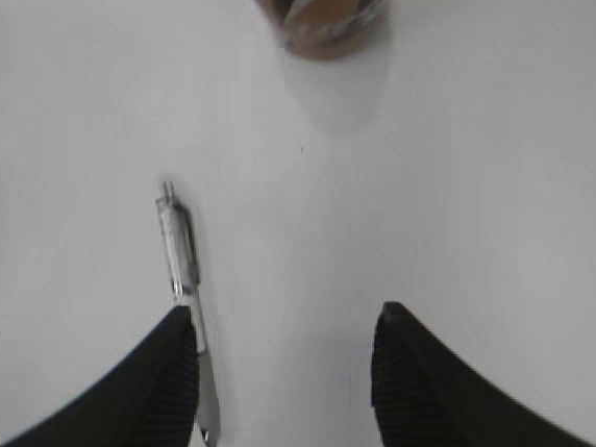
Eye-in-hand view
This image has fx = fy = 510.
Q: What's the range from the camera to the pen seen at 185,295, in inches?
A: The z-distance from the camera to the pen seen at 185,295 is 10.8 inches.
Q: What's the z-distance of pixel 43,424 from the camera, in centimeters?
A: The estimated depth of pixel 43,424 from the camera is 7.2 centimeters.
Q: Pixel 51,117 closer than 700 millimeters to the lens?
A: Yes.
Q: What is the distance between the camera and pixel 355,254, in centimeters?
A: Relative to the camera, pixel 355,254 sits at a depth of 26.4 centimeters.
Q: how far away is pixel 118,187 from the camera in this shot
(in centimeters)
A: Pixel 118,187 has a depth from the camera of 27.7 centimeters.
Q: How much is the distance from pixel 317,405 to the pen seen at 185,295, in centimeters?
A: A string stretched from pixel 317,405 to the pen seen at 185,295 would measure 9.0 centimeters.
